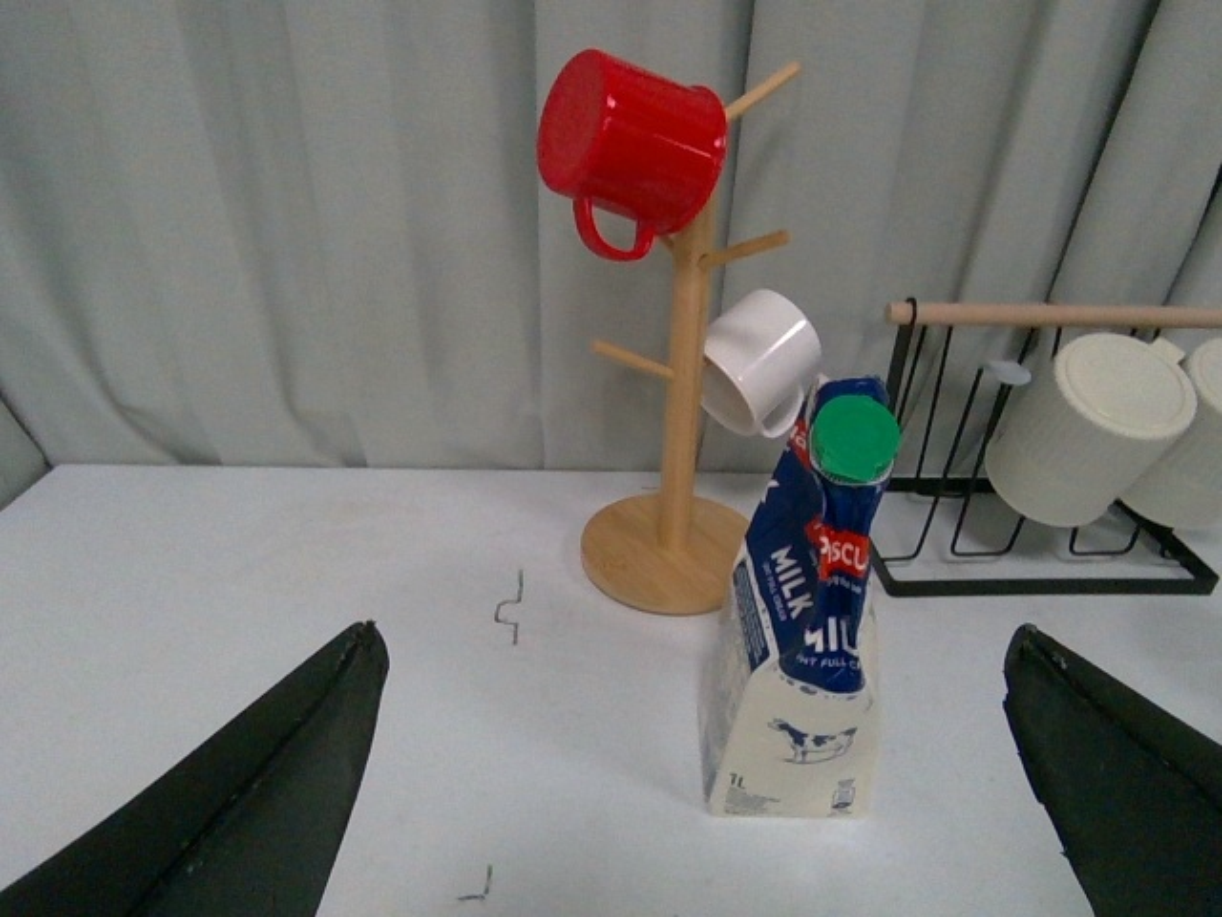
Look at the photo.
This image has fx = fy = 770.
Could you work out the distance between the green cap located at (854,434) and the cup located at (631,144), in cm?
The distance is about 17.5 centimetres.
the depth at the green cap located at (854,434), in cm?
About 26.9 centimetres.
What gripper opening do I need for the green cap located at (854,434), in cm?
Somewhere near 2.9 centimetres.
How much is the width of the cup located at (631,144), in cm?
It measures about 9.2 centimetres.
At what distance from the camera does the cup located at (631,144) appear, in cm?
34.7 centimetres or so.
